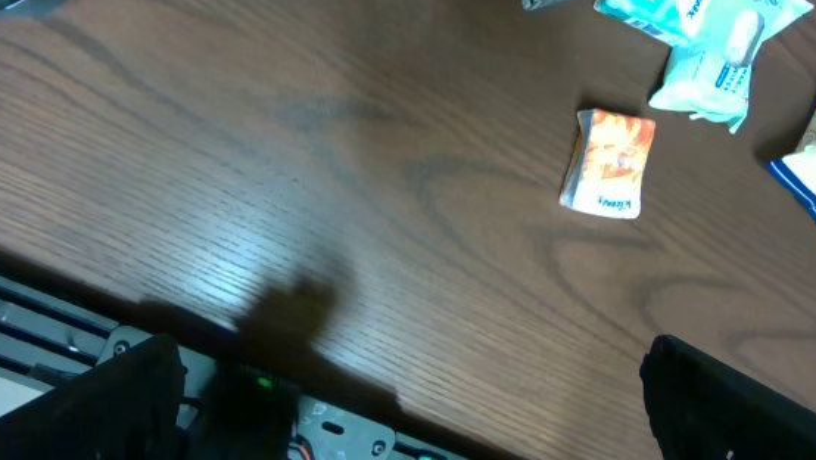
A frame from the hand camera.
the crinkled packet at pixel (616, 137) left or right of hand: right
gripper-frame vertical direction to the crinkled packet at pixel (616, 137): down
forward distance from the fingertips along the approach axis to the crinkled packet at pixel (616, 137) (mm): 247
